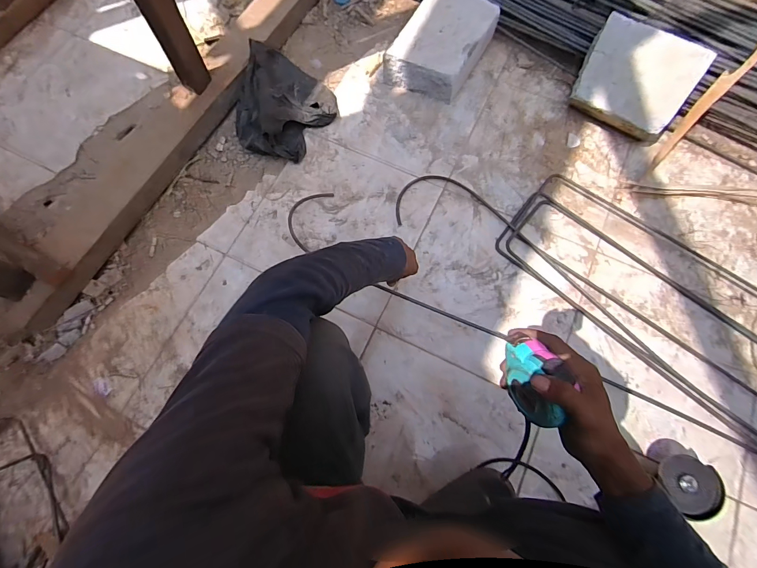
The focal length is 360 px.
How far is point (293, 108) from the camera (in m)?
0.907
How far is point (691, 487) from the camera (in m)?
0.624
